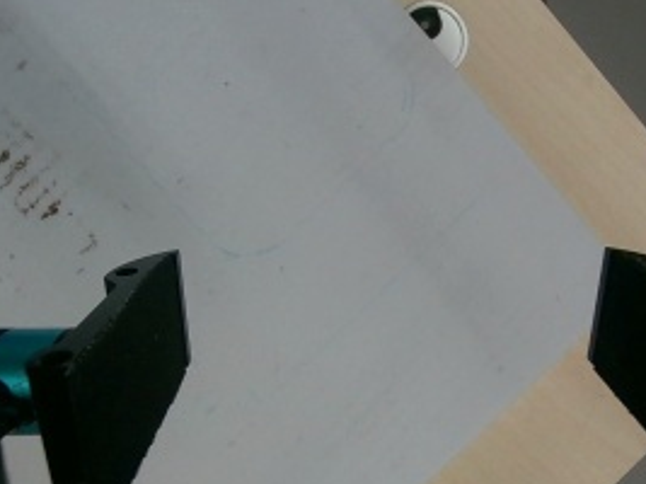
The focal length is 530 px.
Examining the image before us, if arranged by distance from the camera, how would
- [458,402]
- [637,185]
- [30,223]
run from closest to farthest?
[30,223] → [458,402] → [637,185]

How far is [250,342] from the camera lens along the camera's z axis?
1.182ft

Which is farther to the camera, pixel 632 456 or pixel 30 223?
pixel 632 456

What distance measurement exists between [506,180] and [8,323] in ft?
1.156

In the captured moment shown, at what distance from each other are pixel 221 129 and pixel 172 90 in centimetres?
4.1

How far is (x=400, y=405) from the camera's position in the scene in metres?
0.369

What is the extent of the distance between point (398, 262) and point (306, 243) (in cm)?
6.5

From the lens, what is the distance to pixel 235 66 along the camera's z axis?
1.167 feet

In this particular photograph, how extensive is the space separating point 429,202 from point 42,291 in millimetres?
267

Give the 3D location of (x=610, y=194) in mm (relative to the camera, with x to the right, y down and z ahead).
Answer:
(222, -36, 401)

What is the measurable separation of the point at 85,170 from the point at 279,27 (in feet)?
0.527

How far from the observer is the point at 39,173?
1.142 ft

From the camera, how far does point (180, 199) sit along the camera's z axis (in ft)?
1.164

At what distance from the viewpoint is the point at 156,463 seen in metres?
0.358

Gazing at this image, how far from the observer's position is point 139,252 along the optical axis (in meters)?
0.354

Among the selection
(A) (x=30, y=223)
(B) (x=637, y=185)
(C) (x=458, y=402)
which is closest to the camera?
(A) (x=30, y=223)

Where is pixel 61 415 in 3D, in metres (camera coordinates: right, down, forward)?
(-0.031, 0.021, 0.063)

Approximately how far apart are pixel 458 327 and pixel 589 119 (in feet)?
0.624

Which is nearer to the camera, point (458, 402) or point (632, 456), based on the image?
point (458, 402)

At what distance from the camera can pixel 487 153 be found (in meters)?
0.369

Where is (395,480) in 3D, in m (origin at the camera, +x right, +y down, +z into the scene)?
(0.052, 0.169, 0.370)

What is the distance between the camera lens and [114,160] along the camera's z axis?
1.152 ft

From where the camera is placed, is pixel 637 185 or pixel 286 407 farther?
pixel 637 185
